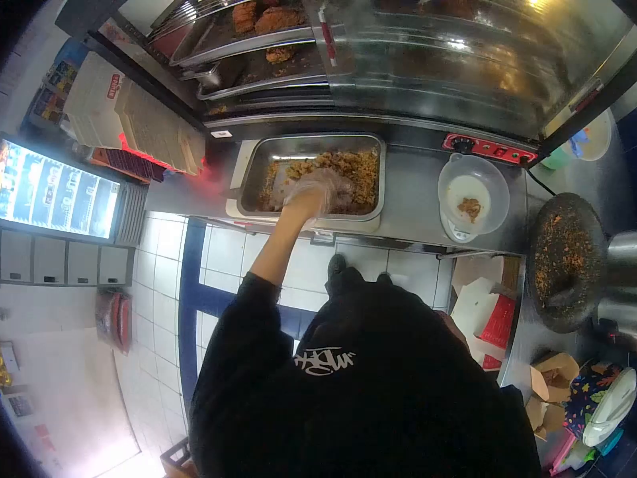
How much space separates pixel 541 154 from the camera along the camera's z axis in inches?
13.80

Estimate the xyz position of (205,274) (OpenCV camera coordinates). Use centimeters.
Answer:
(-77.9, 24.1, 155.5)

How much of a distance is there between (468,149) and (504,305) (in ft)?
1.952

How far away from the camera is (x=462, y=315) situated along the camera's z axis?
813 millimetres

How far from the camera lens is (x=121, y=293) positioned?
171.6 cm

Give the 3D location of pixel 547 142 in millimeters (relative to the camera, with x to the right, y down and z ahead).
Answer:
(500, -216, 329)

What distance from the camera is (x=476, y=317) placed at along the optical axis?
793mm

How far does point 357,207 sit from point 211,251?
1.371 metres

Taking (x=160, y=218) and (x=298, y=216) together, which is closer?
(x=298, y=216)

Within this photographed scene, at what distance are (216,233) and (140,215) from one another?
826mm

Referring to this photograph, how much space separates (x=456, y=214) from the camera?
47.0 cm

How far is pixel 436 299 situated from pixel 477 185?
3.130ft

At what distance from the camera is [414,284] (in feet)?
4.173

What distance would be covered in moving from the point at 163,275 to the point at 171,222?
433 millimetres

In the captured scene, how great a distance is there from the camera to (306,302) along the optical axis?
5.057 feet

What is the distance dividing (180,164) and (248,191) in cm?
20.0

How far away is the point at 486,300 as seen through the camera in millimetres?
798

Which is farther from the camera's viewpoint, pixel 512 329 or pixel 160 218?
pixel 160 218

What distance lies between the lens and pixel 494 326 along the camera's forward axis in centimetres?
65.7

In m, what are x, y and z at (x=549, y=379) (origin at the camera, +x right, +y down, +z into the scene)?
(0.570, 0.363, 0.325)
